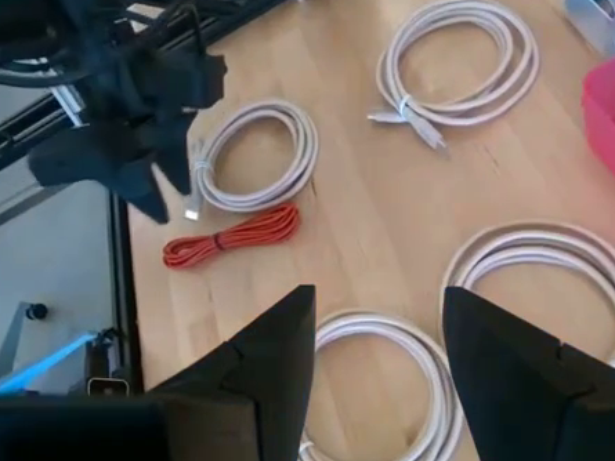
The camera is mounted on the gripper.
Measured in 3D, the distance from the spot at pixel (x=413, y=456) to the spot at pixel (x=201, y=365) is 31.0 cm.
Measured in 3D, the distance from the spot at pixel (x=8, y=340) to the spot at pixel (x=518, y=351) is 220.4 cm.
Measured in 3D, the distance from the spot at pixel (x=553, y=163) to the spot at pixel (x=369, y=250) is 17.5 cm.
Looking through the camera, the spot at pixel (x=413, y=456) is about 32.4 cm away.
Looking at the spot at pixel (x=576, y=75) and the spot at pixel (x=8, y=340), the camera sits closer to the spot at pixel (x=576, y=75).
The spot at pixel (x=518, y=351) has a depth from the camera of 7.0 cm.
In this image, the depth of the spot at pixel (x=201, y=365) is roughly 6.8 cm.
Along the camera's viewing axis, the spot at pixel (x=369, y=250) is 40.6 cm out.
